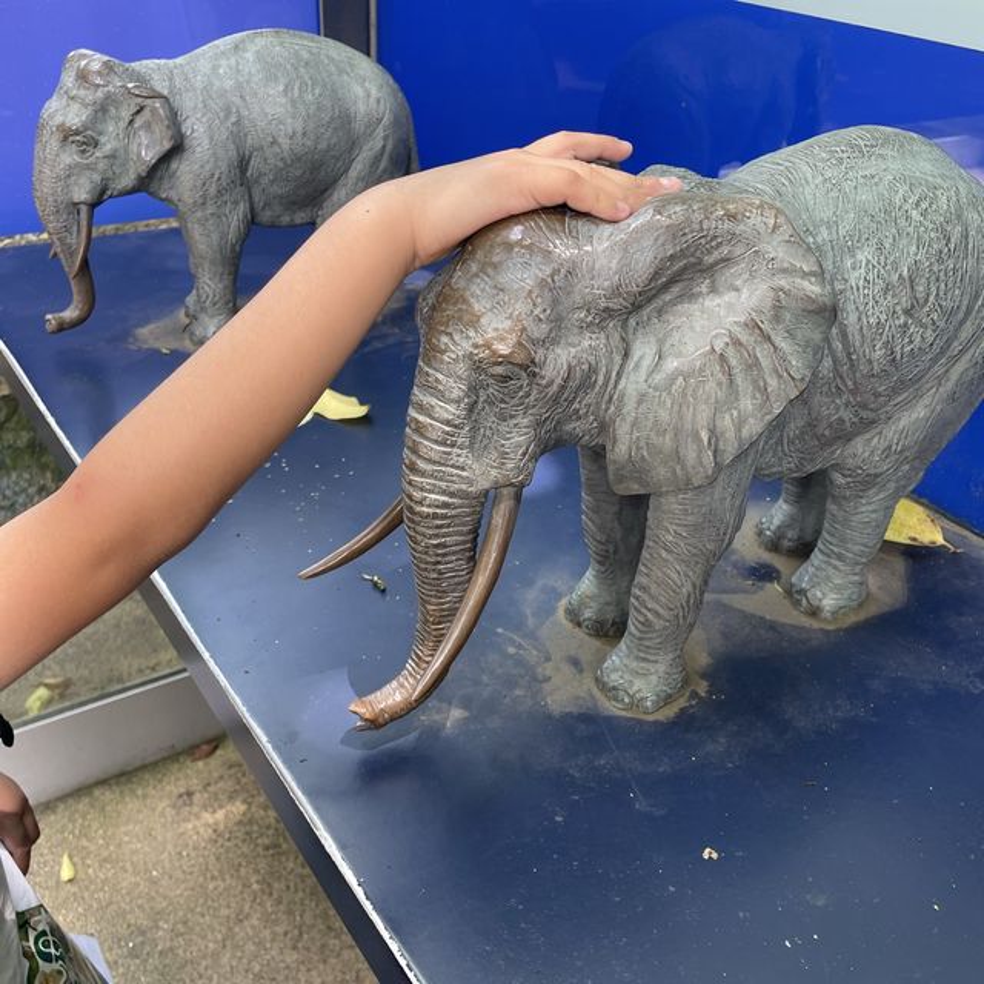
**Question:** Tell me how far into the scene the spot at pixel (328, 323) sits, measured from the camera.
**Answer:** About 72.1cm

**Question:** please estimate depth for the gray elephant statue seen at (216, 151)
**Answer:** About 142.6cm

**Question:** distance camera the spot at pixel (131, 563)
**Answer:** About 68.6cm

